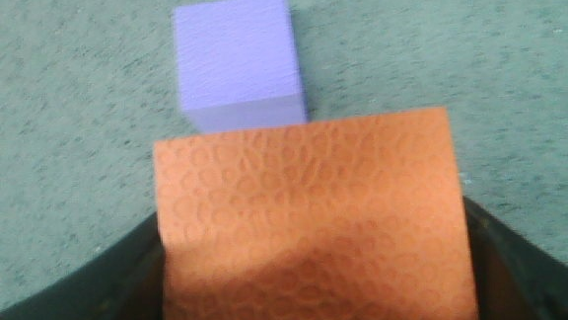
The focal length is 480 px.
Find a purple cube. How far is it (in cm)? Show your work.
Location: (239, 61)
Endpoints: (177, 74), (297, 56)
Size in the image = √((297 - 177)² + (74 - 56)²) = 121 px
Physical size ≈ 6.1 cm
Depth = focal length × physical size / size in the image = 480 × 6.1 / 121 = 24.2 cm
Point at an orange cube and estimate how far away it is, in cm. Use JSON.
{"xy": [311, 229], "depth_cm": 9.4}
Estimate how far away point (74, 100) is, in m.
0.309
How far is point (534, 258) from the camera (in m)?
0.085
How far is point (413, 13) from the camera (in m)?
0.316
